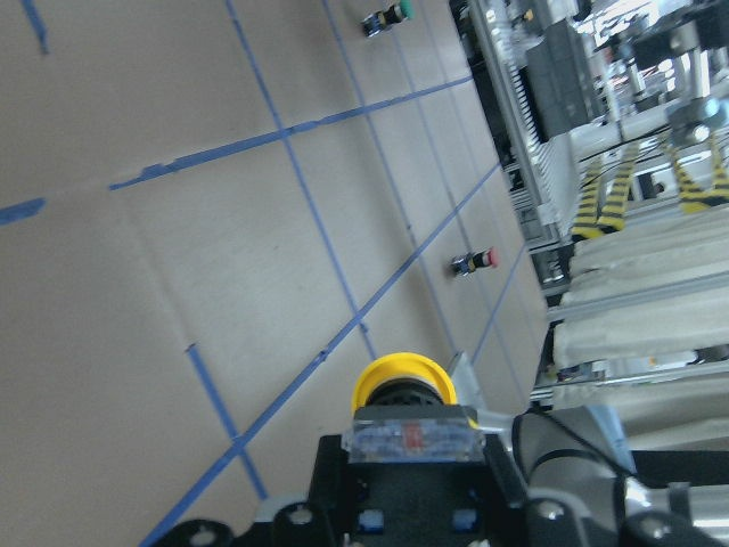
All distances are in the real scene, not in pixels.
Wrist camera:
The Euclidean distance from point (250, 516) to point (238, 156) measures thirty-four centimetres.
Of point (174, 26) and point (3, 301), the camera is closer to point (3, 301).
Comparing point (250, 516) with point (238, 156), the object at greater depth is point (238, 156).
